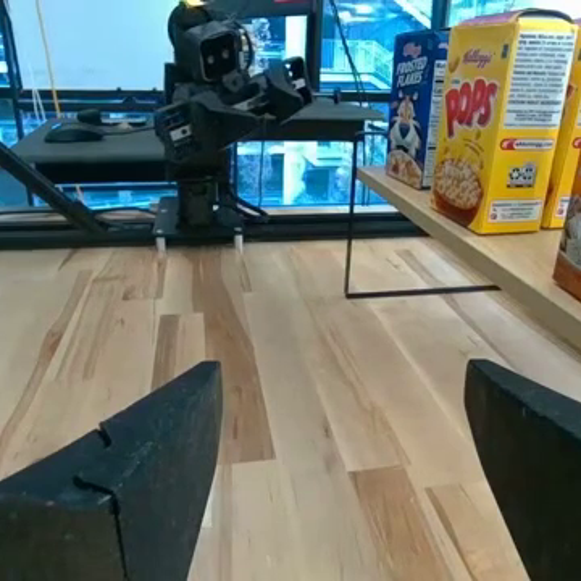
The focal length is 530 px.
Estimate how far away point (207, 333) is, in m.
0.51
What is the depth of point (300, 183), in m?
2.96
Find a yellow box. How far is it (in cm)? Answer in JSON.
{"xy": [510, 49], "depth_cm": 28.2}
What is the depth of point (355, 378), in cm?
44.2
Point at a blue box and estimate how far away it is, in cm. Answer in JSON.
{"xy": [422, 47], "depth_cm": 42.8}
